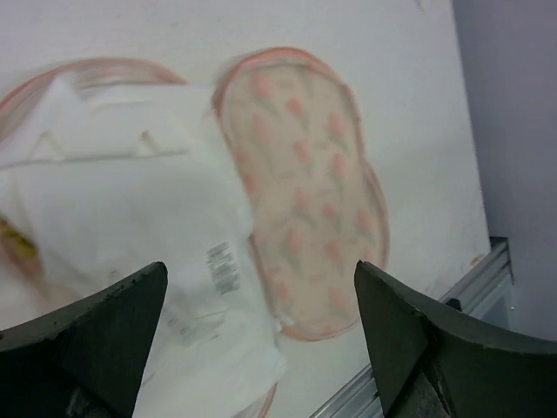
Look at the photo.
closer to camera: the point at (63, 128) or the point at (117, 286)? point at (117, 286)
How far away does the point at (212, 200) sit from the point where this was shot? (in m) 0.248
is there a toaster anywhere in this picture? no, there's no toaster in view.
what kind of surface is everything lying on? a plain white tabletop
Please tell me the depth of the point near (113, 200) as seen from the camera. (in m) 0.209
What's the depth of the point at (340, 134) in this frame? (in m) 0.393
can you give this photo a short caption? gripper over a crinkled white item and pinkish spotted mat
